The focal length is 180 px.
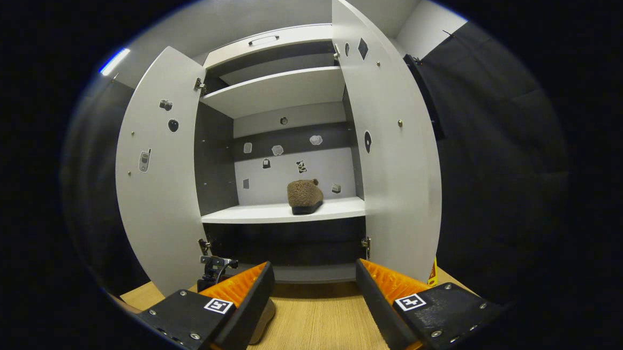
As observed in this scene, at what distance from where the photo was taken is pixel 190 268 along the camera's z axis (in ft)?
0.998

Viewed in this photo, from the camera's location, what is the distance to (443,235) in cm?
67.1

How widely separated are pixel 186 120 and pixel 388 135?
20.19 inches

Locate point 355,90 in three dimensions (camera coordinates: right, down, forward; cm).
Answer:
(8.9, -19.6, 29.9)

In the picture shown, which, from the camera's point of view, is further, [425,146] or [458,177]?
[458,177]

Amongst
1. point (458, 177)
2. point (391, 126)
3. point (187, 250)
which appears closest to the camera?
point (391, 126)

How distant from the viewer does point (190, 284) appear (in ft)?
0.894

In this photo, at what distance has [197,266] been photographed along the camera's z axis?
13.17 inches

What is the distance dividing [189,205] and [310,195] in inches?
13.38

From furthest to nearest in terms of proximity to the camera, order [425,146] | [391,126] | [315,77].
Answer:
[315,77], [391,126], [425,146]

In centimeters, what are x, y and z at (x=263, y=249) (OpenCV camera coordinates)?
(-17.7, 31.1, 55.9)

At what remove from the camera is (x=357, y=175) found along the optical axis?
1.937 feet

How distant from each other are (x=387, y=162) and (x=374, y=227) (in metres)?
0.152

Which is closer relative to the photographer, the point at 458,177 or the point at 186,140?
the point at 186,140

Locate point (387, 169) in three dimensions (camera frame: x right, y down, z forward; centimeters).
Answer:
(9.8, -0.8, 20.6)

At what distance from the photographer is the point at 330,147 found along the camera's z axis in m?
0.679

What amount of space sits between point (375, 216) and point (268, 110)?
24.89 inches

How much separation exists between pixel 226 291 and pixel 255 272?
0.137 feet

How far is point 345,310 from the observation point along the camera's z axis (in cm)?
29.8

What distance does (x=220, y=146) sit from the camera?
597 mm

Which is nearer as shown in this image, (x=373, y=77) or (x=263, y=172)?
(x=373, y=77)

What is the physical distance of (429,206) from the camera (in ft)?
0.351

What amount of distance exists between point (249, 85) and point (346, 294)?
764 millimetres
